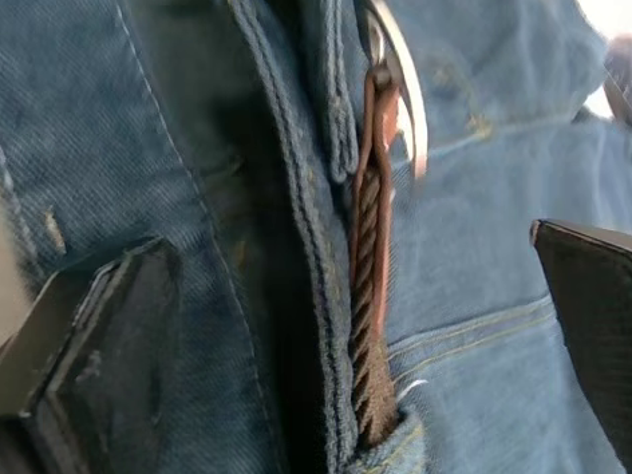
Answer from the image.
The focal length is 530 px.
<question>For this image, determine the depth of pixel (430, 406).</question>
<answer>about 0.154 metres</answer>
<question>What's the range from the camera to pixel (372, 146)?</question>
<answer>about 0.110 metres</answer>
<question>closest to cam between pixel (312, 214) and pixel (442, 67)?</question>
<answer>pixel (312, 214)</answer>
<question>what depth is pixel (155, 257) at</question>
<answer>about 0.086 metres</answer>
<question>Give the depth of pixel (196, 83) relative to the camera.</question>
<answer>about 0.114 metres</answer>
